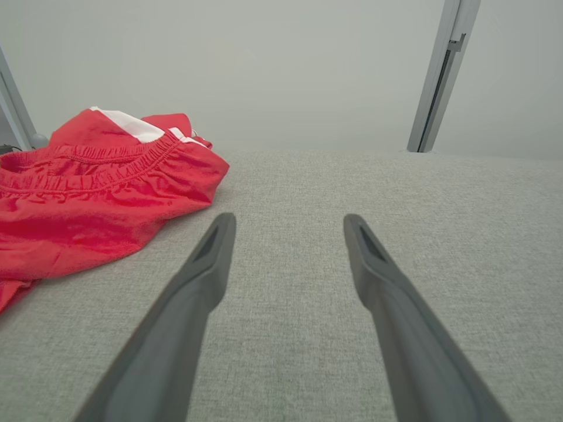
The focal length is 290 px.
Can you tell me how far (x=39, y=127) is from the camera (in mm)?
748

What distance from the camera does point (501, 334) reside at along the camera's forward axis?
0.171 meters

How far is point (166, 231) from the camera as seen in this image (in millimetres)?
256

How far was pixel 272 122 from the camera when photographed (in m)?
0.682

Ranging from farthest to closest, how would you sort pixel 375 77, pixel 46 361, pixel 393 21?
1. pixel 375 77
2. pixel 393 21
3. pixel 46 361

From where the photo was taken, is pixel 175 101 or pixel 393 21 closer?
pixel 393 21

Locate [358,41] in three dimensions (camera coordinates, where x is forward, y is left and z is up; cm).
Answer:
(56.9, -15.8, 34.8)

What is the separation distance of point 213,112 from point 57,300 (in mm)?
560

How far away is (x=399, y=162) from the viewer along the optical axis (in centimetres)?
37.3

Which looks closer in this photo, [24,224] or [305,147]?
[24,224]

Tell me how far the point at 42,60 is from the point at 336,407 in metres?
0.874

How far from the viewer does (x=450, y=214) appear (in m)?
0.267

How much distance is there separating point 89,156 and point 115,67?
49.8 cm

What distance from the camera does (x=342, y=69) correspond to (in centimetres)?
60.1

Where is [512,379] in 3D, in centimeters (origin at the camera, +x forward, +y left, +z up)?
(15.2, -13.0, -9.5)

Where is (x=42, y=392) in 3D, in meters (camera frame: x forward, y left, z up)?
(0.159, 0.130, -0.099)

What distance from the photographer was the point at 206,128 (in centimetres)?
70.6

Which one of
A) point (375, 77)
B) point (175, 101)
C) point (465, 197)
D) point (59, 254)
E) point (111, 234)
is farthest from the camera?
point (175, 101)

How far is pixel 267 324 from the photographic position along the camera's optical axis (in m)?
0.184

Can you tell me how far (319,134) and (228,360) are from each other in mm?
599

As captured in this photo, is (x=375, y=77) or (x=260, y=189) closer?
(x=260, y=189)

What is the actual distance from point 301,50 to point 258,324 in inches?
22.71

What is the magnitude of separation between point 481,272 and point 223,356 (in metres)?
0.193
